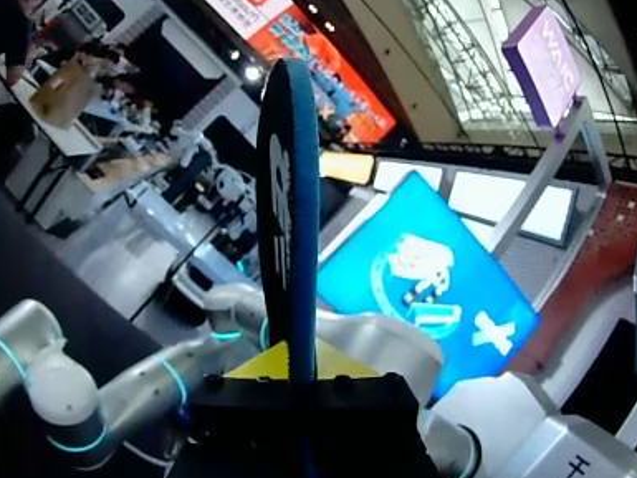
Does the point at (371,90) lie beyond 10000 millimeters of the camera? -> no
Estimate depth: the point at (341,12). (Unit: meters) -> 5.785 meters
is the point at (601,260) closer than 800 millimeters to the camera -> no
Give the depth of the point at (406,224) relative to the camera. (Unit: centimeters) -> 141.4 centimeters
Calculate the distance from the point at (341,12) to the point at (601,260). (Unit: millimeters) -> 6218 millimeters
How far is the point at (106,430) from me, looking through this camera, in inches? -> 14.7 inches
